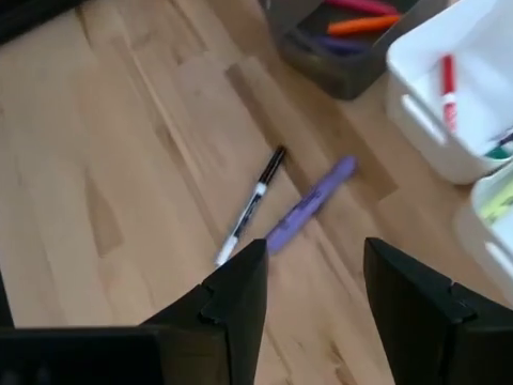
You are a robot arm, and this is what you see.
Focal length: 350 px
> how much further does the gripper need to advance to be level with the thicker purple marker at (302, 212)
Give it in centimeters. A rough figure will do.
21
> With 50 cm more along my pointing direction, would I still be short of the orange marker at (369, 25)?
no
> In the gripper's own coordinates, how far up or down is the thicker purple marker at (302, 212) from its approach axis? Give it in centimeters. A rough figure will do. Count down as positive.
+8
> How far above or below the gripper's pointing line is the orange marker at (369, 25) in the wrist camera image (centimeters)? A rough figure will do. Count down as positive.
-10
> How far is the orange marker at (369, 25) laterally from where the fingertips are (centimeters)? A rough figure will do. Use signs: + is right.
+8
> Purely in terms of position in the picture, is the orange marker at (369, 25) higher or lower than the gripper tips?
higher
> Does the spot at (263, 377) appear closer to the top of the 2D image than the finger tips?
no
